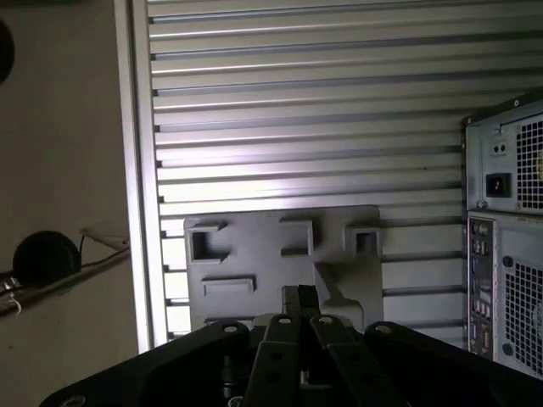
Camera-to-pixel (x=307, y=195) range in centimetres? About 37.5 centimeters
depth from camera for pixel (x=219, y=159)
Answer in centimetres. About 37.6 centimeters
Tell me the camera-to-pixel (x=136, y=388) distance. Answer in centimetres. About 7.8 centimeters
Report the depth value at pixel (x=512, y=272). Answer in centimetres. About 29.6 centimeters
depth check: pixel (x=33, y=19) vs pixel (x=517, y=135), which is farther Pixel (x=33, y=19)
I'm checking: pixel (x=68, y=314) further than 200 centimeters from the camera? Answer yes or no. No
